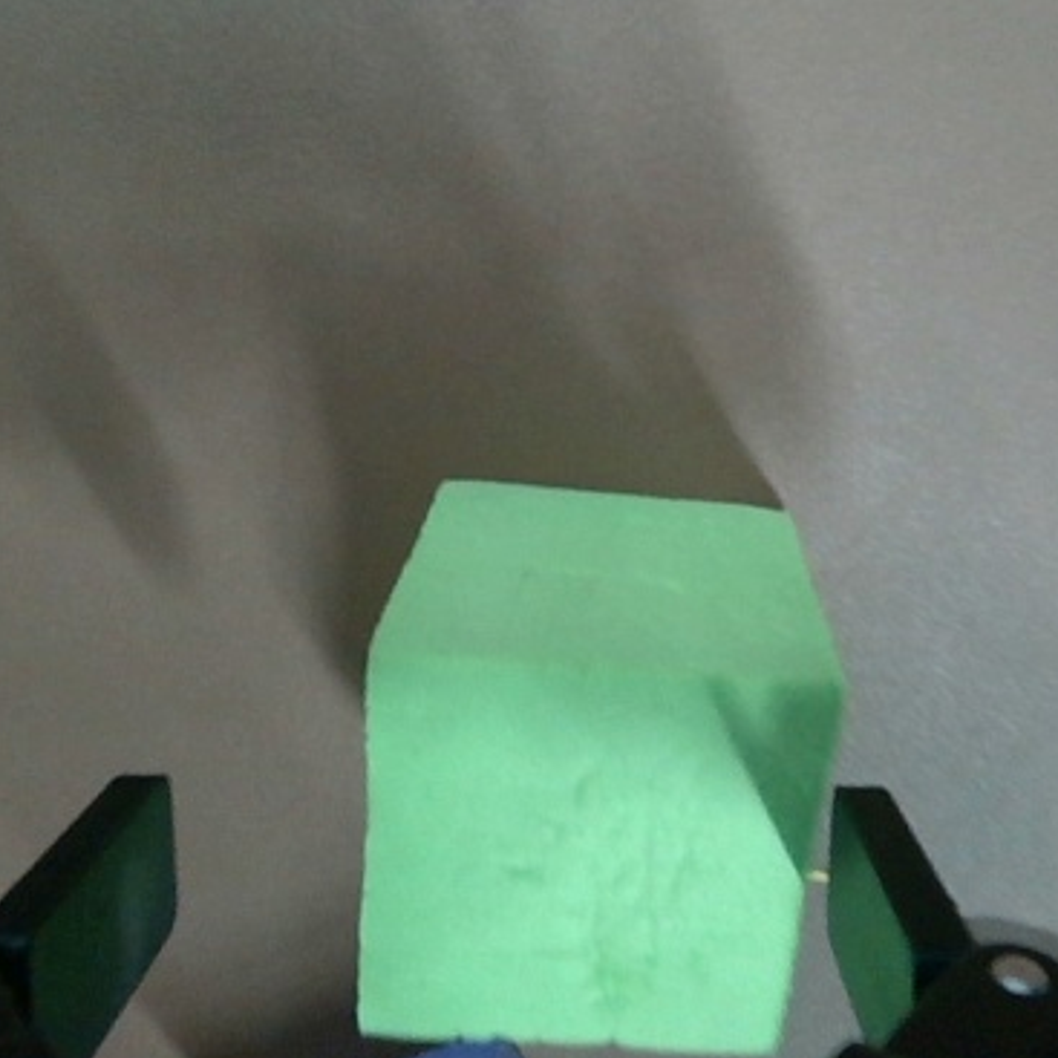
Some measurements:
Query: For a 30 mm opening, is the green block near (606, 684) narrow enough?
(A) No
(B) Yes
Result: (A)
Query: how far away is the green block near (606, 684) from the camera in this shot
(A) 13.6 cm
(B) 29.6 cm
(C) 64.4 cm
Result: (A)
